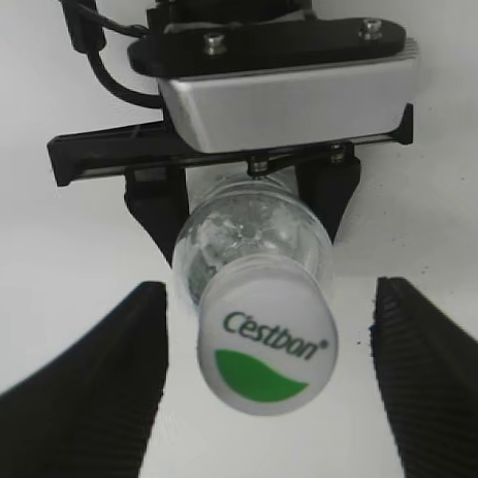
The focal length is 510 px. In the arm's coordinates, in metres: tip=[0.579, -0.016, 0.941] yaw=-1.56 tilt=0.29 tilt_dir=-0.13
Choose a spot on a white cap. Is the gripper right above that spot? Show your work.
White cap: pixel (266, 352)
Where the gripper would land: (273, 317)
Gap right in the picture ≈ -0.003 m
Gap up in the picture ≈ -0.002 m
Picture right, in the arm's axes = (cos(yaw), sin(yaw)) = (cos(-1.56), sin(-1.56)) = (0.011, -1.000)
Picture up, in the arm's axes = (-sin(yaw), cos(yaw)) = (1.000, 0.011)
Move = gap right × picture right + gap up × picture up = -0.003 × (0.011, -1.000) + (-0.002) × (1.000, 0.011) = (-0.002, 0.003) m
Target = tip + move = (0.579, -0.016) + (-0.002, 0.003) = (0.577, -0.013) m
Length of the move = √((-0.002)² + 0.003²) = 0.004 m
Lined up (within 0.02 m)? 0.004 < 0.02, so yes
